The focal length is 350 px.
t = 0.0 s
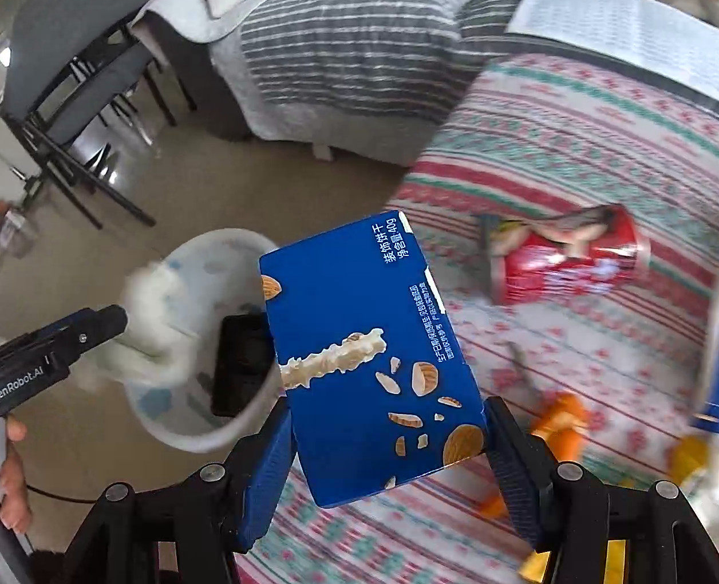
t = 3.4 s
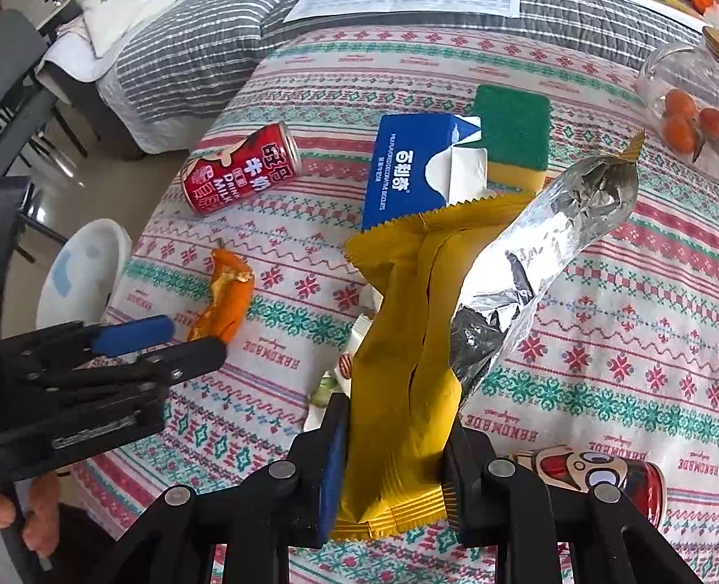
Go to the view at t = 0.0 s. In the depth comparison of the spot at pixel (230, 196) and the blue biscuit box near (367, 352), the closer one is the blue biscuit box near (367, 352).
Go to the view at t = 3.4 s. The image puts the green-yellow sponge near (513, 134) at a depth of 20.6 centimeters.
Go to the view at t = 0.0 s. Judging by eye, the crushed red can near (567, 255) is 14.1 centimeters from the camera.
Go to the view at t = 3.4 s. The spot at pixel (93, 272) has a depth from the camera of 39.0 centimeters.
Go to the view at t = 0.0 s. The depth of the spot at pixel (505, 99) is 26.4 centimeters.
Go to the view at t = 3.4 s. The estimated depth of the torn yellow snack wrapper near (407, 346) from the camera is 10.2 centimeters.
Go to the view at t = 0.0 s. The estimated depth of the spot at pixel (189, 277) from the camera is 32.1 centimeters.
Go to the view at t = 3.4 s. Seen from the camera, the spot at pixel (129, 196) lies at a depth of 83.9 centimeters.
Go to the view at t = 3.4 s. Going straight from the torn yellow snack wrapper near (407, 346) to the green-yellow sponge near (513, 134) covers 18.4 centimeters.
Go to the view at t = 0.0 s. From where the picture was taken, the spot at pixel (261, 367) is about 36.1 centimeters away.
